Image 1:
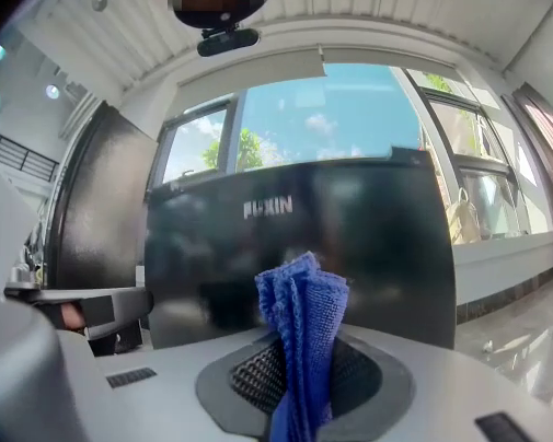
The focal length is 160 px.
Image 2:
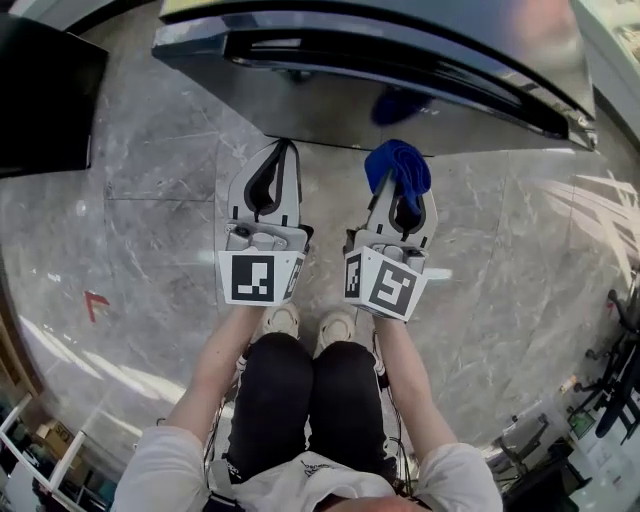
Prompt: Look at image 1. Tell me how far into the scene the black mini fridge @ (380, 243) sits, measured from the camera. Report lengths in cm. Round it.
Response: 13

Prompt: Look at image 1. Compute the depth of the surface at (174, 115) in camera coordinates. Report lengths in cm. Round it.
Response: 161

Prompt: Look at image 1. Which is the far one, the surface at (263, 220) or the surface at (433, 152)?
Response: surface at (433, 152)

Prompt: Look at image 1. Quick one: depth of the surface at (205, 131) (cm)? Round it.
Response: 150

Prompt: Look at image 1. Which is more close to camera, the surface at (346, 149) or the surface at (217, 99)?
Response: surface at (346, 149)

